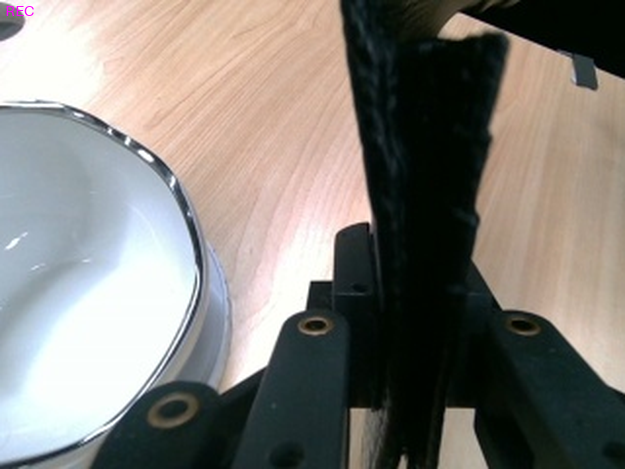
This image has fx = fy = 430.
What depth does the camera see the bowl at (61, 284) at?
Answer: ~220 millimetres
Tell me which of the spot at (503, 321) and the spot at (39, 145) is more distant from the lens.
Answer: the spot at (39, 145)
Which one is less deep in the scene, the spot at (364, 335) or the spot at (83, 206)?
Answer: the spot at (364, 335)
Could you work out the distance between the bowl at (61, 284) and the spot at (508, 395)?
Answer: ~221 millimetres
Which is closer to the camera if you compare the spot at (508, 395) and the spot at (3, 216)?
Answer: the spot at (508, 395)
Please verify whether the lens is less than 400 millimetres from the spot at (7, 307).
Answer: yes
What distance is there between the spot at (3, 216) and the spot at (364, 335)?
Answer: ~194 millimetres
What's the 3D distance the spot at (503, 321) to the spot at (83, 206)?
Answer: ~210 millimetres
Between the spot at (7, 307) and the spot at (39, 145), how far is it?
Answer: ~83 millimetres
